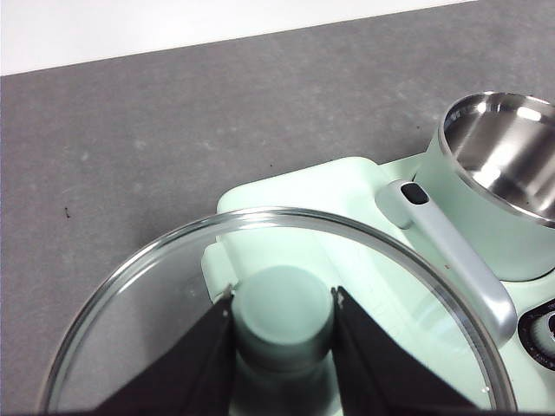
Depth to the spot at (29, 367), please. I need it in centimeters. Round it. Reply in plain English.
Around 32 centimeters.

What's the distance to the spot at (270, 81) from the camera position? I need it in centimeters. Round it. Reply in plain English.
Roughly 59 centimeters.

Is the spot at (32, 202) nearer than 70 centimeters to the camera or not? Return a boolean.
true

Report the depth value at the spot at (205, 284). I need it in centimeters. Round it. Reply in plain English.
17 centimeters from the camera.

